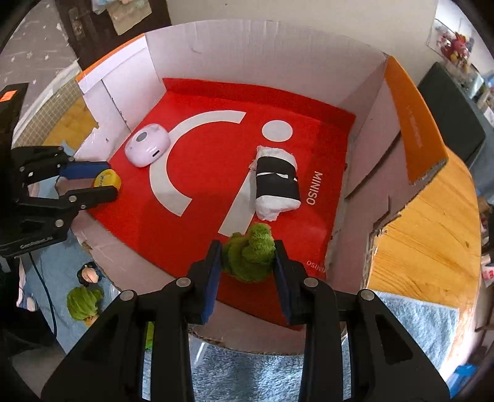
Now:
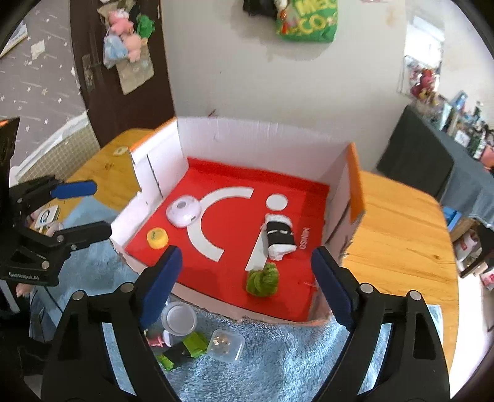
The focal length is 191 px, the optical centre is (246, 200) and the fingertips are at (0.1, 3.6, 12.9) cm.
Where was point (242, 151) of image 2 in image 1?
[231, 63]
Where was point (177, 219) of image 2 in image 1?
[136, 156]
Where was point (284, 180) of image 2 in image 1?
[290, 101]
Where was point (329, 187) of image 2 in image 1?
[355, 117]
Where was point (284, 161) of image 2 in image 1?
[290, 75]
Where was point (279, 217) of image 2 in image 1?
[277, 151]
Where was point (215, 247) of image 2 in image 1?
[181, 194]
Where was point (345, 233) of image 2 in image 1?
[388, 192]
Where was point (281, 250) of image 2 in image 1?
[275, 206]
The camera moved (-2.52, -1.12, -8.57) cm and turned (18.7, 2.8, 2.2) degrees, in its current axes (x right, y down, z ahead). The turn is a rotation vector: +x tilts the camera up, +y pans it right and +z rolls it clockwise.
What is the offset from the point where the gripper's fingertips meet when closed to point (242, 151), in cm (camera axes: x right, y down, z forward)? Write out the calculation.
Match in image 1: (231, 63)
Lens distortion: too large to triangulate
Estimated depth ≈ 28.3 cm
Right of the camera = (x - centre x) * depth / focal length = (242 - 246) * 28.3 / 191 = -0.6 cm
Down from the camera = (y - centre y) * depth / focal length = (151 - 200) * 28.3 / 191 = -7.3 cm
Offset = (right, down, depth) - fingertips = (-0.6, -7.3, 28.3) - (0.1, 3.6, 12.9) = (-0.7, -10.9, 15.4) cm
Would closing now pinch that exact spot? no
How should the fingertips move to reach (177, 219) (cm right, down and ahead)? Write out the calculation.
Match in image 1: (136, 156)
Lens distortion: too large to triangulate
Estimated depth ≈ 24.8 cm
Right of the camera ≈ -9.3 cm
Down from the camera ≈ 2.6 cm
Offset = (right, down, depth) - fingertips = (-9.3, 2.6, 24.8) - (0.1, 3.6, 12.9) = (-9.4, -1.0, 11.9) cm
Would closing now pinch that exact spot? no
